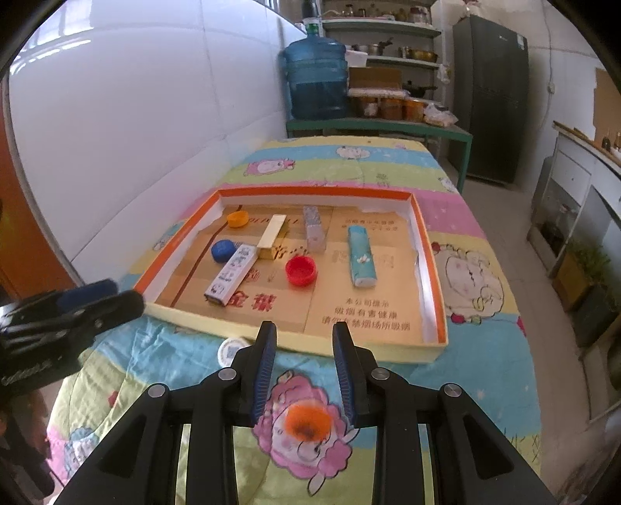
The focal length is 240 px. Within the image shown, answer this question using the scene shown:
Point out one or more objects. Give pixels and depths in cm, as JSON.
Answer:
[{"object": "cartoon-print quilt", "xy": [349, 159], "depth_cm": 49.8}]

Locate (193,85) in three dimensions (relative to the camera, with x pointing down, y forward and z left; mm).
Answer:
(-371, 348, 231)

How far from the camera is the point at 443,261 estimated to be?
0.245 metres

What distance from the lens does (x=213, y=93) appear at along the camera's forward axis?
0.419 metres

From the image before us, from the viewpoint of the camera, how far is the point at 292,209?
34.5cm

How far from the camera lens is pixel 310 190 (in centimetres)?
33.2

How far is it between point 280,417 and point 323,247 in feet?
0.567

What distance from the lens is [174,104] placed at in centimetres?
32.2

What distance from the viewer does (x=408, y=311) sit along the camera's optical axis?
203 mm

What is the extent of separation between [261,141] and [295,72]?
428 millimetres

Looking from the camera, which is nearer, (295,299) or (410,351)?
(410,351)

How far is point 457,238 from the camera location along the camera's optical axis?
0.892 ft

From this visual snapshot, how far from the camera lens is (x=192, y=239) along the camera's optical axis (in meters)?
0.308

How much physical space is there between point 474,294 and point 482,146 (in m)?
1.987

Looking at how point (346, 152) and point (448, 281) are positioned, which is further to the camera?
point (346, 152)

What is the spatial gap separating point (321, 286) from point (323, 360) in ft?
0.253

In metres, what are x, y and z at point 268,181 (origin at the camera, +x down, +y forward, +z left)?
(-0.162, 0.440, 0.072)

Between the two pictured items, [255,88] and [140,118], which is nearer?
[140,118]
